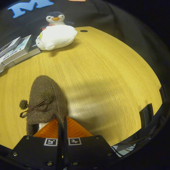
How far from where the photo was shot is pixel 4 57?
21.3 cm

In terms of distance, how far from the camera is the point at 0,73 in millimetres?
240

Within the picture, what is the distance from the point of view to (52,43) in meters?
0.244

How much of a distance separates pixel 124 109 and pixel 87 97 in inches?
4.75

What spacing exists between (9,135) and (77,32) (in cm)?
56.3

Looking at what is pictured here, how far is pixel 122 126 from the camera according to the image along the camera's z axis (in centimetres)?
17.2

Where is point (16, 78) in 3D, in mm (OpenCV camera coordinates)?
(-281, -37, 232)

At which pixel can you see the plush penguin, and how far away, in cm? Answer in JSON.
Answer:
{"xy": [55, 33], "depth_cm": 22.8}

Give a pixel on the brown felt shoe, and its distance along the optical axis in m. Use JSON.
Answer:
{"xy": [46, 99], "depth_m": 0.138}

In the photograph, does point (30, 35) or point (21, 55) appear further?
point (30, 35)

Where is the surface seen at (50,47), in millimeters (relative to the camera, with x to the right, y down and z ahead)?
(-120, -171, 244)

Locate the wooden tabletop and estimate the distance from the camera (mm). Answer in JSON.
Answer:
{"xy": [110, 78], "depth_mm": 242}

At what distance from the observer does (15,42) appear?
0.236 meters

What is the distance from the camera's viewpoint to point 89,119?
181 millimetres

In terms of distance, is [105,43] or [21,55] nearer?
[21,55]

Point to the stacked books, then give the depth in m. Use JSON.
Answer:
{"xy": [13, 54], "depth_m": 0.212}

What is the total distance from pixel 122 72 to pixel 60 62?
23.3cm

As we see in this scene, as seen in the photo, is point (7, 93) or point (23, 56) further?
point (23, 56)

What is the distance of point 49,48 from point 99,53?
0.198m

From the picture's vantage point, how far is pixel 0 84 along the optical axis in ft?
0.691

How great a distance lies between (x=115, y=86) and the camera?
228mm
